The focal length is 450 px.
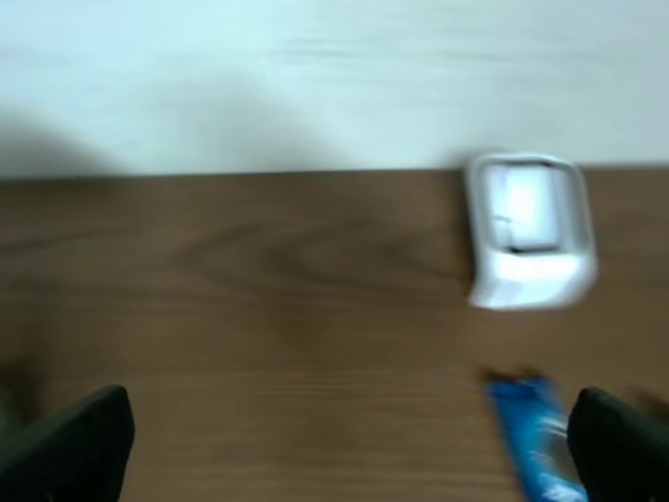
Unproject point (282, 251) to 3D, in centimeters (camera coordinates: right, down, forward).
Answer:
(-5.0, 0.1, 43.9)

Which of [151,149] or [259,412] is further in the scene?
[151,149]

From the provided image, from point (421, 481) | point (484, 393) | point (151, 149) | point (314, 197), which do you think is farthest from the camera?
point (314, 197)

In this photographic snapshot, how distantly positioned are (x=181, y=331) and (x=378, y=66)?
0.28 metres

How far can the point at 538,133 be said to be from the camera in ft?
1.53

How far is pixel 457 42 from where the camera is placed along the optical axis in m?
0.36

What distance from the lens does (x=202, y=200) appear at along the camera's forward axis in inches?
18.26

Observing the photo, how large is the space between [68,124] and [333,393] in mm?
319

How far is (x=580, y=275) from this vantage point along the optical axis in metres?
0.39

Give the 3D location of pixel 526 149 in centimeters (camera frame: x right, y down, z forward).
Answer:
(21.0, -11.1, 48.8)

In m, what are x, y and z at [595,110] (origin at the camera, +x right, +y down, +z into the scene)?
(0.264, -0.141, 0.446)

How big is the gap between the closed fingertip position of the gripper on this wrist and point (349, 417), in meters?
0.29

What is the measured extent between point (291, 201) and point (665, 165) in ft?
1.46

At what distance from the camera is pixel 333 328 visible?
1.319 ft

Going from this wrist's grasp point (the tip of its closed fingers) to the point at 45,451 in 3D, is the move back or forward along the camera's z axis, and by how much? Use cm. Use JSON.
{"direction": "back", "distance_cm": 2.1}

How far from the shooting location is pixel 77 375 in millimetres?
372

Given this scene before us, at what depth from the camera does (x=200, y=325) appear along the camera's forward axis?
1.306 ft

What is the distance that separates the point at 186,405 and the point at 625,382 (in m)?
0.38

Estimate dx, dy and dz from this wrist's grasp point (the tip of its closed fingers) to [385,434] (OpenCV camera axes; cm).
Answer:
(3.9, 11.3, 26.5)

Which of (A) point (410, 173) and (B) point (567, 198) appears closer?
(B) point (567, 198)

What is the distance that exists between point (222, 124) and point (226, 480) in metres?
0.29

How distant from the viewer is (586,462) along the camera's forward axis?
8.7cm

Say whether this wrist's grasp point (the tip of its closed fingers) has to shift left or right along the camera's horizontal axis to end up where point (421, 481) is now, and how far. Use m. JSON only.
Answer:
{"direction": "right", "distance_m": 0.065}

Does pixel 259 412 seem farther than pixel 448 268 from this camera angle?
No

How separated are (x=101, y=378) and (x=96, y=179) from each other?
0.686ft

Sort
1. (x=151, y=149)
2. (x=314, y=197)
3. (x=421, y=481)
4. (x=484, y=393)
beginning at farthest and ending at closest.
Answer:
1. (x=314, y=197)
2. (x=151, y=149)
3. (x=484, y=393)
4. (x=421, y=481)

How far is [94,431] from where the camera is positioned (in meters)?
0.09
